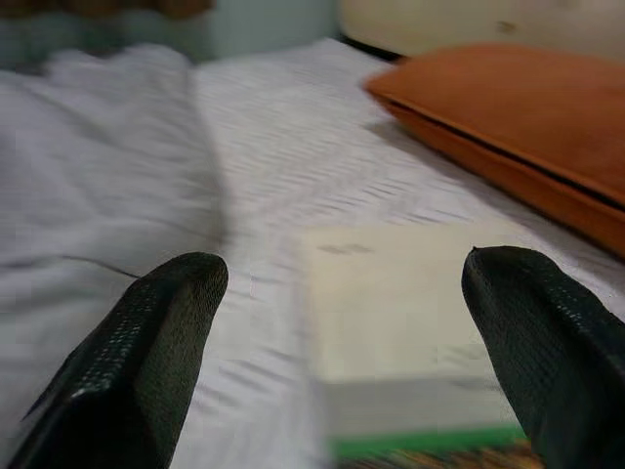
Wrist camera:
distance camera the book @ column 399, row 321
Measure in cm. Reply in plain English.
The camera is 27.6 centimeters from the book @ column 399, row 321.
Estimate the distance that separates point column 277, row 283 and the book @ column 399, row 321. Measure in cm. Reply in plain English.
approx 9.8 centimeters
How much farther from the viewer is point column 169, row 121 than point column 451, row 109? Measure in cm. Reply in plain English.
Point column 169, row 121 sits 11.7 centimeters further back.
Taking depth into account, what's the distance between point column 157, row 117 and point column 451, row 109? Measure in cm. Reply in plain English.
I'd say 38.3 centimeters.
the camera and point column 157, row 117 more than 30 centimeters apart? Reply YES or NO.
YES
Could you work out the distance between point column 412, row 316 and point column 418, row 280? Measure in cm. Reply in plain English.
They're about 3.6 centimeters apart.
depth from camera for point column 412, row 316
Measure in cm. Reply in plain English.
I'd estimate 28.0 centimeters.
Give me the range from the camera to point column 277, row 283. Measure in cm. Reply in plain English.
Roughly 31.1 centimeters from the viewpoint.
